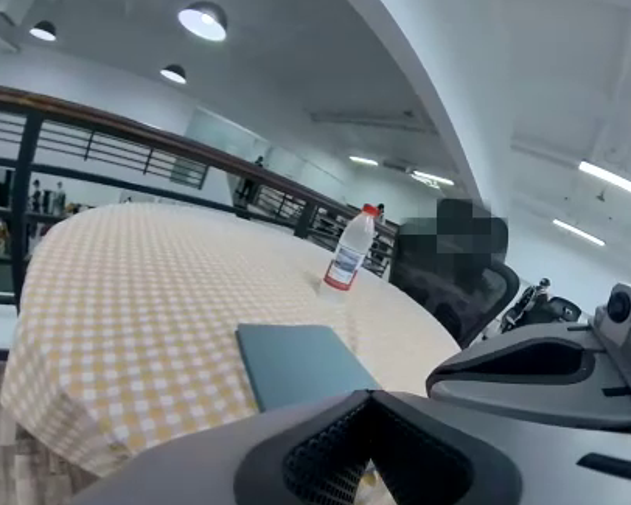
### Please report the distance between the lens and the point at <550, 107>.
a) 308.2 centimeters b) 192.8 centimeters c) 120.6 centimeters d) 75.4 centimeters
b)

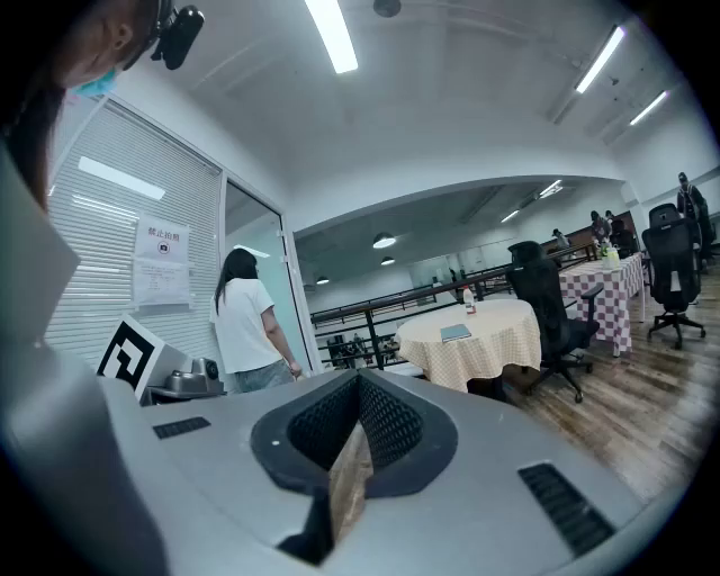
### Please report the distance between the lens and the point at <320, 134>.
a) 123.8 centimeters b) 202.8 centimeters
b)

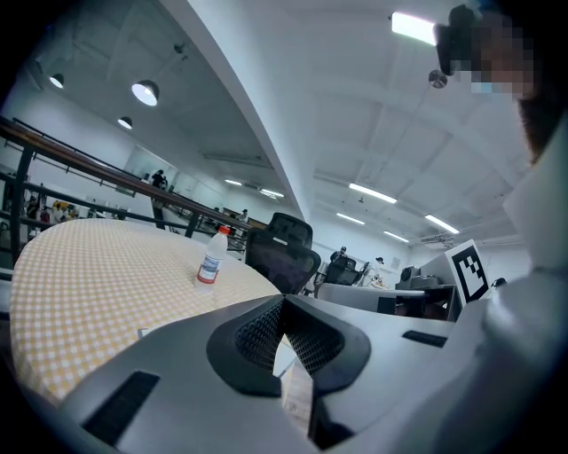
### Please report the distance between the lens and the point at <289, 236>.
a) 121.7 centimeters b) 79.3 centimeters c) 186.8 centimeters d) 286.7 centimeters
b)

